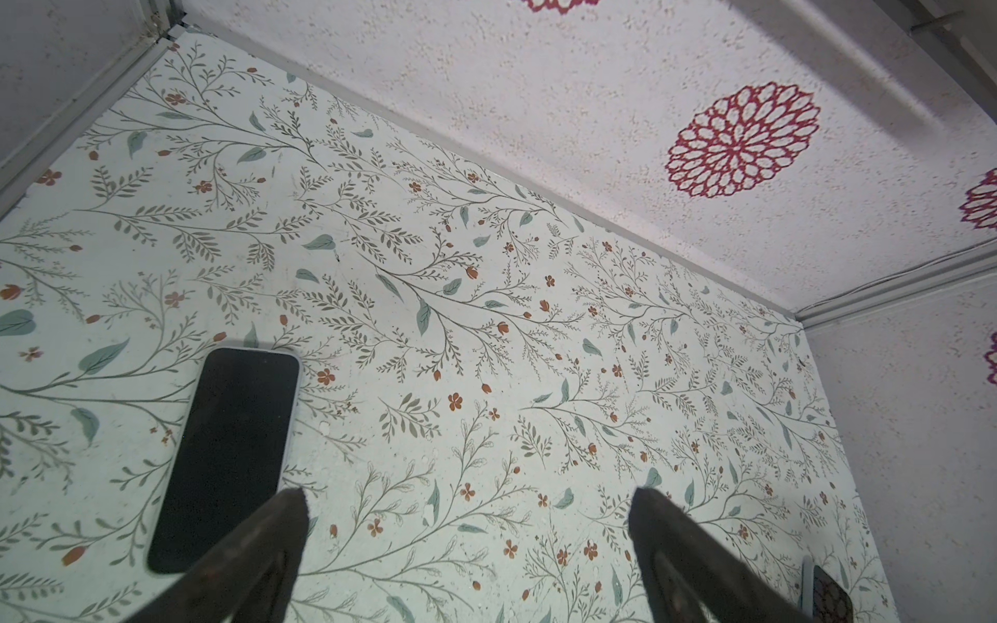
I need to move sideways to line up with the phone at <226, 472>, and the move is 17.7 cm left.
Only counting the approach direction, the phone at <226, 472> is forward of the fingertip plane by 12.2 cm.
